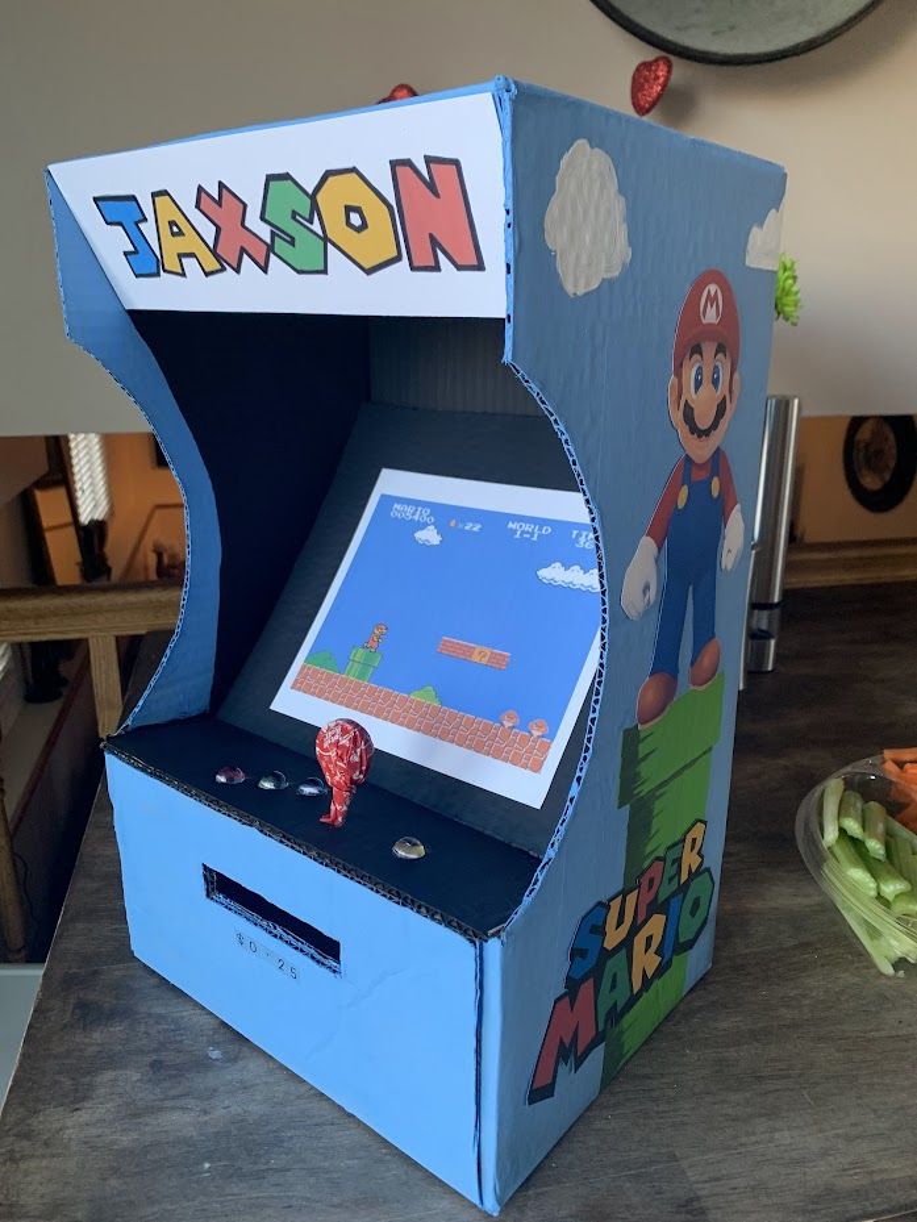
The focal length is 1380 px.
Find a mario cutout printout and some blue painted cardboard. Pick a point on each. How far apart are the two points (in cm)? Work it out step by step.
Mario cutout printout: pixel (692, 497), depth ~ 65.3 cm
Blue painted cardboard: pixel (625, 782), depth ~ 64.3 cm
Difference in the image plane ~ 13.7 cm
Depth difference = 65.3 - 64.3 = 1.0 cm
Distance = sqrt(difference in the image plane**2 + depth difference**2) = sqrt(13.7**2 + 1.0**2) = 13.7 cm
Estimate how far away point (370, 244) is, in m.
0.562
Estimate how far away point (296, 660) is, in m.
0.810
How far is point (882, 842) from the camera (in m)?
0.836
